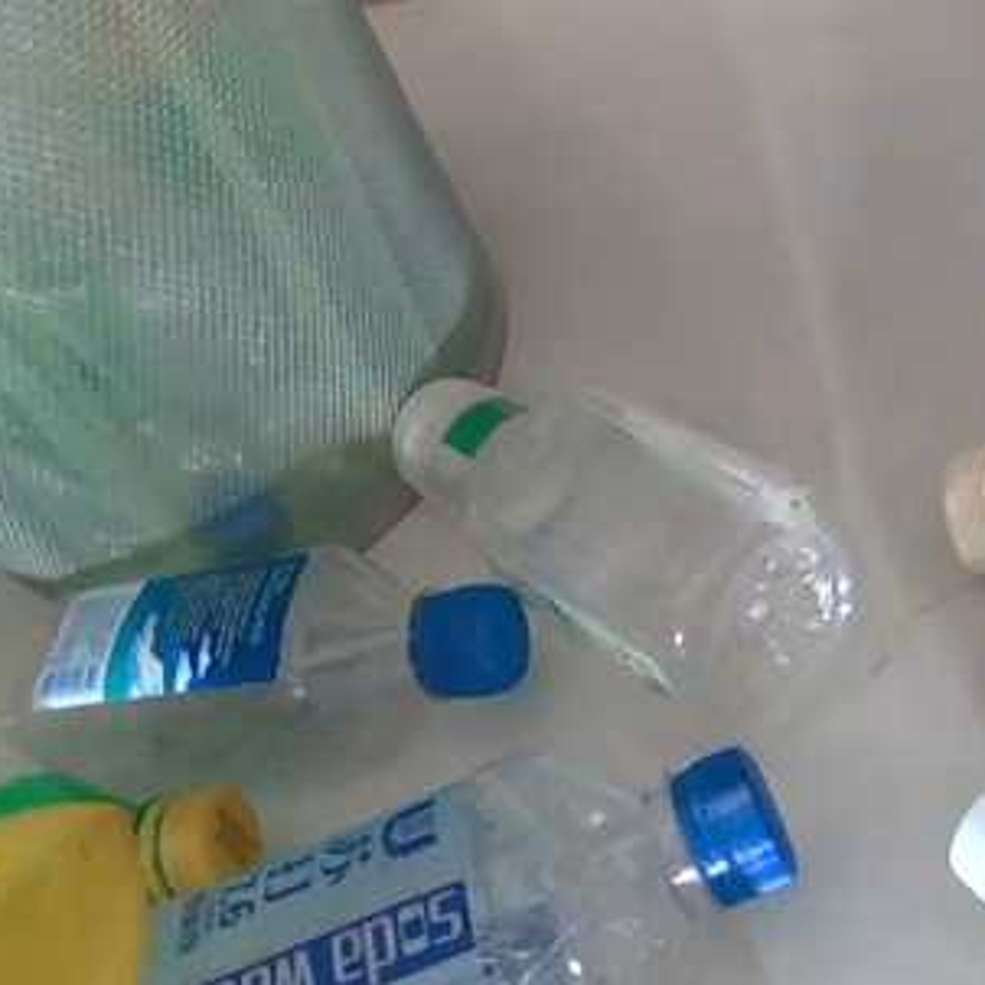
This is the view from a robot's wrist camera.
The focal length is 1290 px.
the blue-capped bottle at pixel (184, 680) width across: 0.06 m
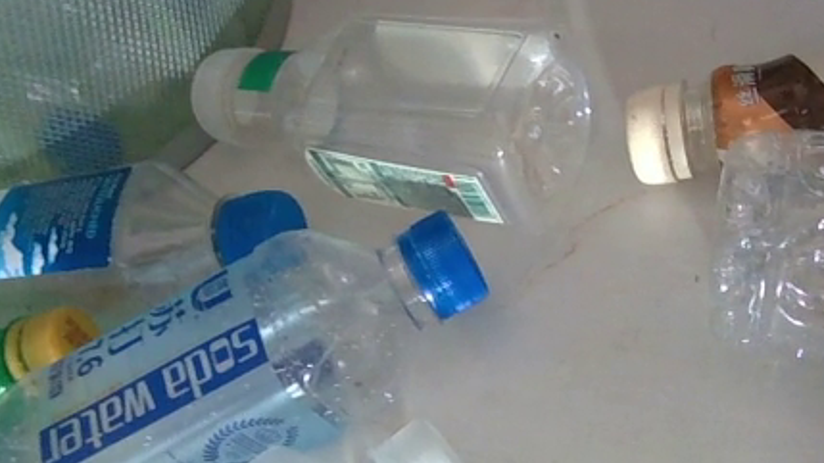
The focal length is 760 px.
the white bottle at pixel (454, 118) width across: 0.06 m
